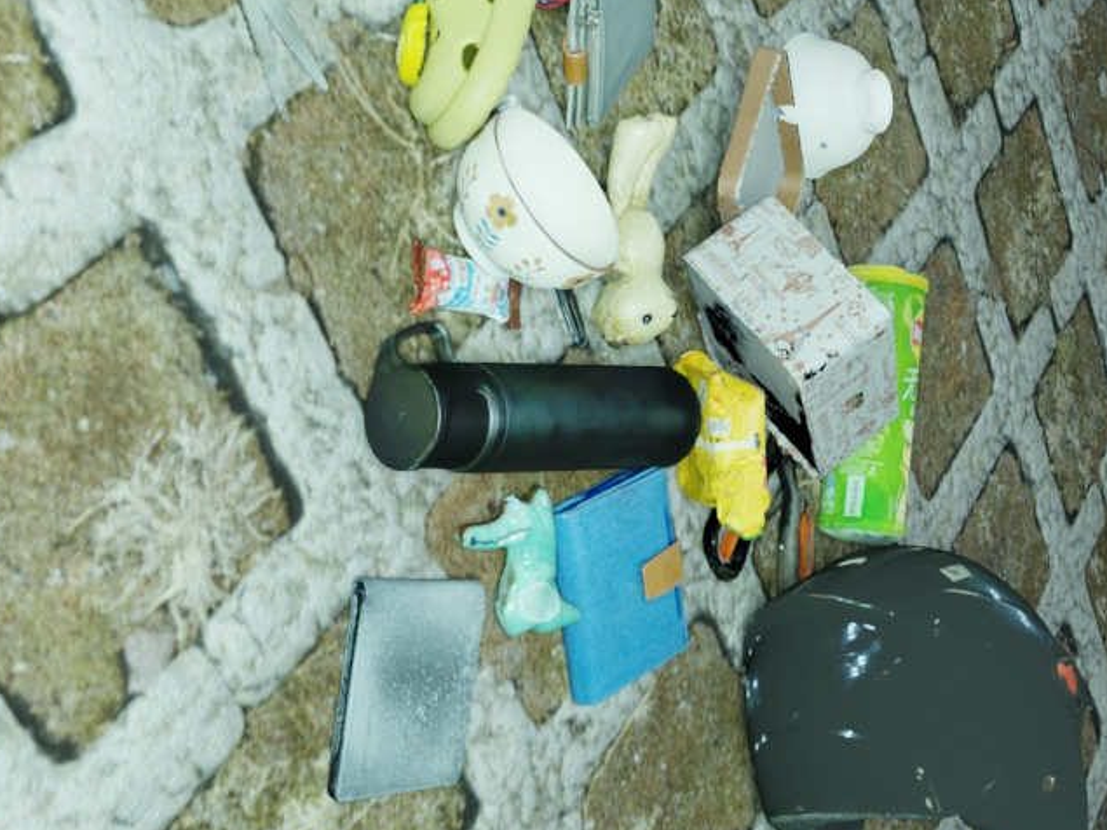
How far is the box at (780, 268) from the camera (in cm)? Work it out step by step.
Edge pixels: (755, 53), (867, 440)
Actual span parallel to the image plane: about 28.2 cm
Span in pixels = sqrt((867 - 755)^2 + (440 - 53)^2) = 403 px
Focal length: about 1600 px
Distance from the camera = focal length * actual span / span in pixels = 1600 * 28.2 / 403 = 112.0 cm
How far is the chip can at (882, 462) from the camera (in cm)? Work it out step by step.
Edge pixels: (886, 264), (860, 543)
Actual span parallel to the image plane: about 22.8 cm
Span in pixels = sqrt((886 - 860)^2 + (543 - 264)^2) = 280 px
Distance from the camera = focal length * actual span / span in pixels = 1600 * 22.8 / 280 = 130.3 cm
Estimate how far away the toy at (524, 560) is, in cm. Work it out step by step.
Edge pixels: (505, 497), (548, 632)
Actual span parallel to the image plane: about 8.7 cm
Span in pixels = sqrt((548 - 505)^2 + (632 - 497)^2) = 142 px
Distance from the camera = focal length * actual span / span in pixels = 1600 * 8.7 / 142 = 98.0 cm
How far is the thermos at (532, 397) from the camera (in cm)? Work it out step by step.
Edge pixels: (366, 395), (700, 406)
Actual span parallel to the image plane: about 20.3 cm
Span in pixels = sqrt((700 - 366)^2 + (406 - 395)^2) = 334 px
Distance from the camera = focal length * actual span / span in pixels = 1600 * 20.3 / 334 = 97.2 cm
